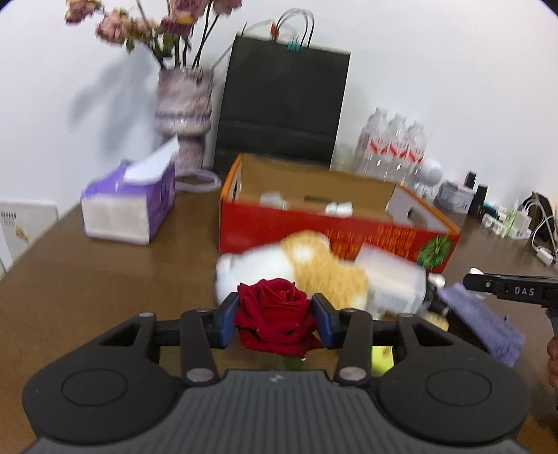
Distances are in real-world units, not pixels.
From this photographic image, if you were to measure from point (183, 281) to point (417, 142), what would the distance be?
2.226 ft

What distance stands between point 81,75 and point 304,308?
0.822 metres

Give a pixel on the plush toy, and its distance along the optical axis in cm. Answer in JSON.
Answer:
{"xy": [296, 272], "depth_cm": 22.3}

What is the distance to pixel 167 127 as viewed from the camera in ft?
1.565

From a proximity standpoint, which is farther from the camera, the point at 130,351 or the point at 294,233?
the point at 294,233

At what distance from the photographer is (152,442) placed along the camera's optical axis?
0.109 feet

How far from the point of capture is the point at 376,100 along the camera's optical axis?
59.8 centimetres

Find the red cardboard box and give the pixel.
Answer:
(331, 234)

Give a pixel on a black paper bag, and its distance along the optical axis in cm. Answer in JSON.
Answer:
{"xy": [283, 105], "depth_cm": 49.7}

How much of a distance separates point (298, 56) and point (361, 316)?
0.542 metres

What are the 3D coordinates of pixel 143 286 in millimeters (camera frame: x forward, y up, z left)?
(233, -52, 134)

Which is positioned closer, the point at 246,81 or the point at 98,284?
the point at 98,284

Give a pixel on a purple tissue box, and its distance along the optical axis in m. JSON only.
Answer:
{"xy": [129, 206], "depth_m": 0.269}

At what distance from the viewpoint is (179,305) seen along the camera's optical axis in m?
0.222

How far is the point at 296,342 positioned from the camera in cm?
12.4

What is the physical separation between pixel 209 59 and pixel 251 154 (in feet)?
0.920

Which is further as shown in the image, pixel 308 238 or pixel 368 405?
pixel 308 238

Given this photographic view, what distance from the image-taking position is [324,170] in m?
0.482

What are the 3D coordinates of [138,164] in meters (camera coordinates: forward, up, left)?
(0.305, 0.094, 0.185)

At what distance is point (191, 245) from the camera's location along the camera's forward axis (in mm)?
313

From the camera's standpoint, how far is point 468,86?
56.3cm
